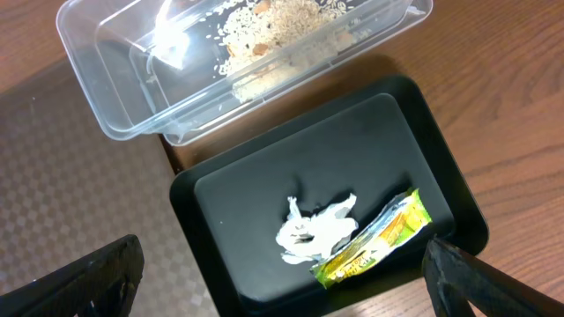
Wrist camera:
What's the distance from my viewpoint to the spot at [212, 15], in mm? Format: JSON Answer: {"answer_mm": 332}
How far is the spot at [37, 173] from me, looking through this camera, in mm? Format: JSON Answer: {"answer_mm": 361}
Where along the depth axis is the spot at [50, 26], counting from the camera, in mm? Format: JSON Answer: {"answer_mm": 361}
What distance is the spot at [164, 91] from the camera at, in mm? Format: JSON Answer: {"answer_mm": 337}
If I'm looking through this camera, how far away is the spot at [201, 215], in mm? Format: JSON Answer: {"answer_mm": 327}
